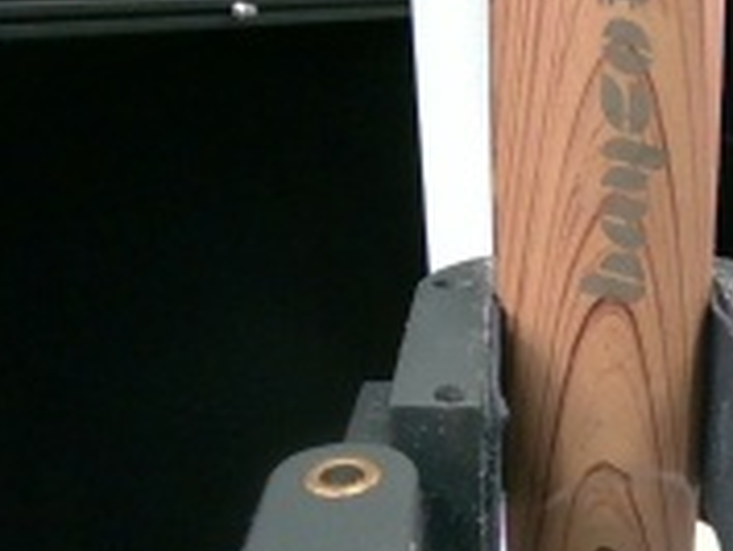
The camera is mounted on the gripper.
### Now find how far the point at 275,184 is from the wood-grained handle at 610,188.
114.9 centimeters

